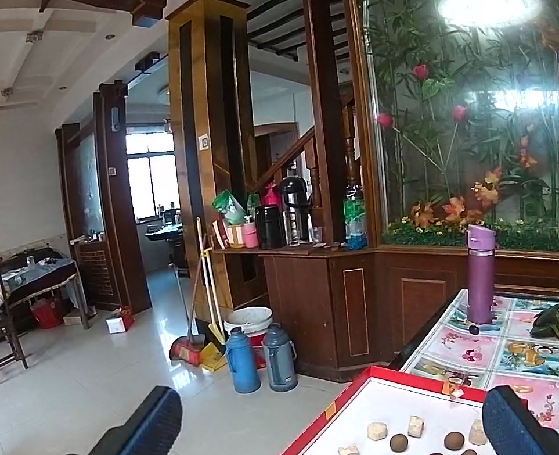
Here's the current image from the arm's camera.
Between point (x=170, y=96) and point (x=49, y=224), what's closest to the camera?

point (x=170, y=96)

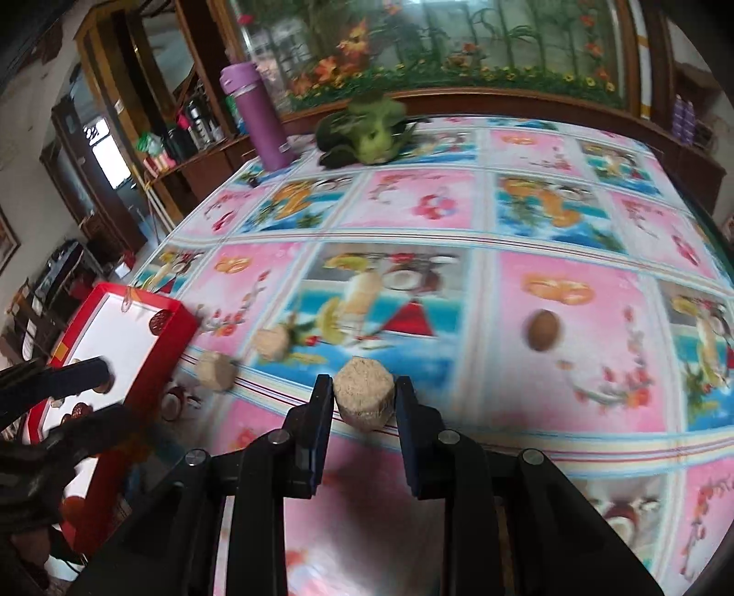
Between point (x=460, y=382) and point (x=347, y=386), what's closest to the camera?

point (x=347, y=386)

